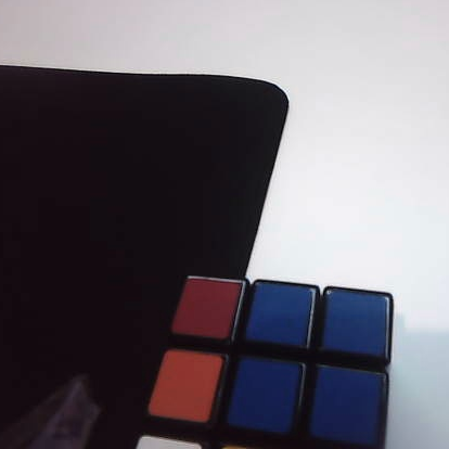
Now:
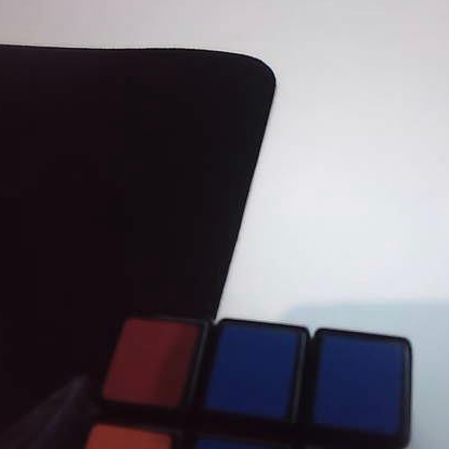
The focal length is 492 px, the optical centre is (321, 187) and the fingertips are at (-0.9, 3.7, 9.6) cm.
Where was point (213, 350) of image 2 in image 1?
[250, 300]
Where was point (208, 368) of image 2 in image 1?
[247, 312]
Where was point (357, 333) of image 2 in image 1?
[355, 290]
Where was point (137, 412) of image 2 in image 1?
[196, 342]
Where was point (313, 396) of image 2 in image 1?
[323, 331]
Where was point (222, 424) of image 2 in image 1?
[258, 349]
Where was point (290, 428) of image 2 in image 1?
[307, 352]
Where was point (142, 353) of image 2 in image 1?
[199, 301]
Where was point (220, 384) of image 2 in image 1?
[256, 323]
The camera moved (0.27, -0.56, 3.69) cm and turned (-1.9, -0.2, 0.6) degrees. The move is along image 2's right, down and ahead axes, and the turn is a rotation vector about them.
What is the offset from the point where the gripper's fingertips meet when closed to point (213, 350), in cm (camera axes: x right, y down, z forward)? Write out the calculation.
Match in image 1: (250, 300)
Lens distortion: small
With the camera's turn undone = (250, 300) rotated by (1.9, 0.2, -0.6) degrees = (253, 284)
Parallax in y = 284 - 350 = -66 px
Pixels from centre = 284 - 187 = 97 px
Depth = (focal length · move down - pixels from centre · move ahead) / parallax = (492 · (-0.56) - 97 · 3.69) / (-66) = (-275.52 - 357.93) / (-66) = -633.45 / (-66) = 9.6 cm
Right of the camera = (x - centre x) · depth / focal length = (213 - 321) · 9.6 / 492 = -2.1 cm
Down from the camera = (y - centre y) · depth / focal length = (350 - 187) · 9.6 / 492 = 3.2 cm
From the fingertips = (right, down, depth) - fingertips = (-2.1, 3.2, 9.6) - (-0.9, 3.7, 9.6) = (-1.2, -0.5, 0.0) cm
Between the fingers? yes
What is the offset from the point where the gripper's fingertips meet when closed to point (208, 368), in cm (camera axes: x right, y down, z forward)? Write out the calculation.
Match in image 1: (247, 312)
Lens distortion: small
With the camera's turn undone = (247, 312) rotated by (1.9, 0.2, -0.6) degrees = (251, 295)
Parallax in y = 295 - 368 = -73 px
Pixels from centre = 295 - 187 = 108 px
Depth = (focal length · move down - pixels from centre · move ahead) / parallax = (492 · (-0.56) - 108 · 3.69) / (-73) = (-275.52 - 398.52) / (-73) = -674.04 / (-73) = 9.2 cm
Right of the camera = (x - centre x) · depth / focal length = (208 - 321) · 9.2 / 492 = -2.1 cm
Down from the camera = (y - centre y) · depth / focal length = (368 - 187) · 9.2 / 492 = 3.4 cm
From the fingertips = (right, down, depth) - fingertips = (-2.1, 3.4, 9.2) - (-0.9, 3.7, 9.6) = (-1.2, -0.3, -0.4) cm
Between the fingers? yes
